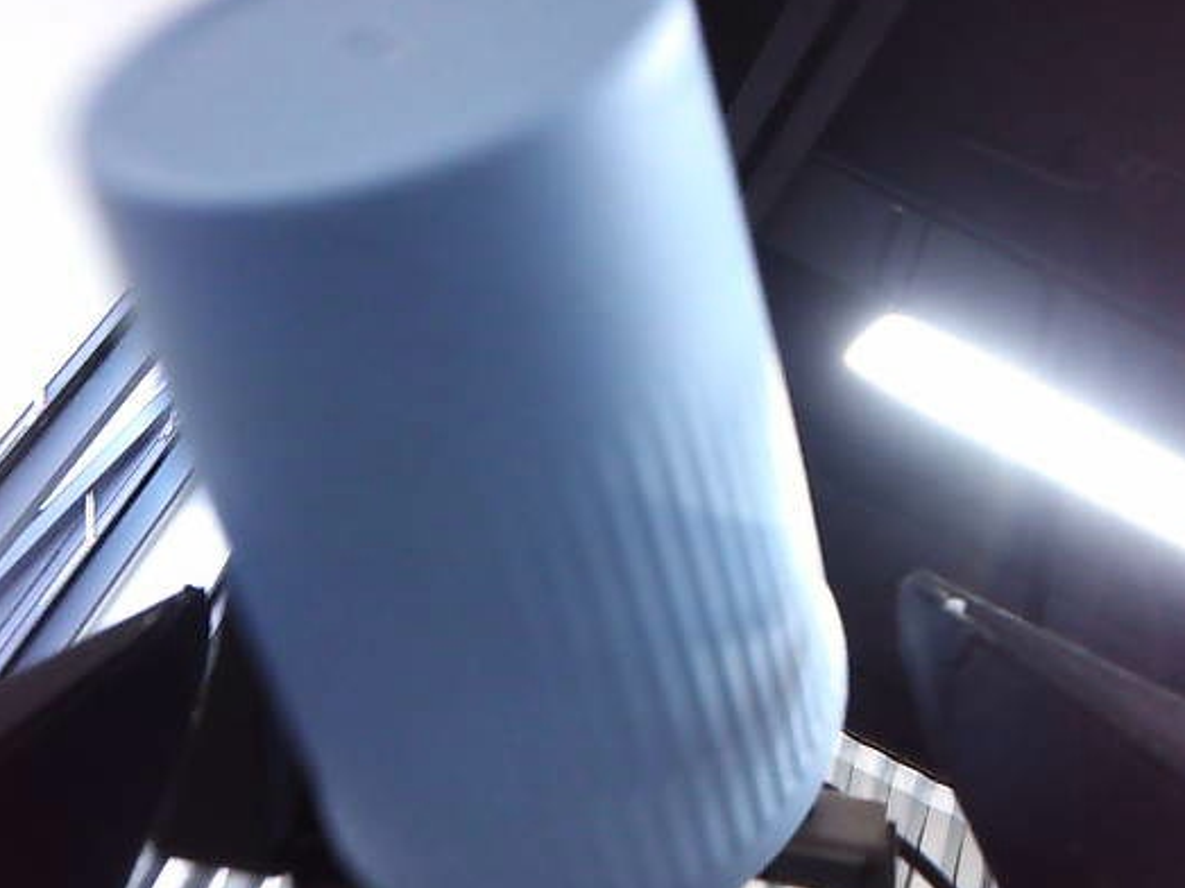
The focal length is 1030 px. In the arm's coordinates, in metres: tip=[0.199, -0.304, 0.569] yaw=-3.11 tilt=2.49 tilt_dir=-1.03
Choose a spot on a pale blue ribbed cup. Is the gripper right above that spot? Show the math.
Pale blue ribbed cup: at (415, 186)
Spot straight below the gripper: (480, 798)
Error right in the picture ≈ -0.011 m
Error up in the picture ≈ -0.067 m (as if seen from straight overhead; perspective puts the point's pixel above the landing spot)
Picture right, in the arm's axes = (cos(yaw), sin(yaw)) = (cos(-3.11), sin(-3.11)) = (-1.000, -0.032)
Picture up, in the arm's axes = (-sin(yaw), cos(yaw)) = (0.032, -1.000)
Move = error right × picture right + error up × picture up = -0.011 × (-1.000, -0.032) + (-0.067) × (0.032, -1.000) = (0.009, 0.067) m
Target = tip + move = (0.199, -0.304) + (0.009, 0.067) = (0.208, -0.237) m
Length of the move = √(0.009² + 0.067²) = 0.068 m
Lined up (within 0.02 m)? 0.068 ≥ 0.02, so no
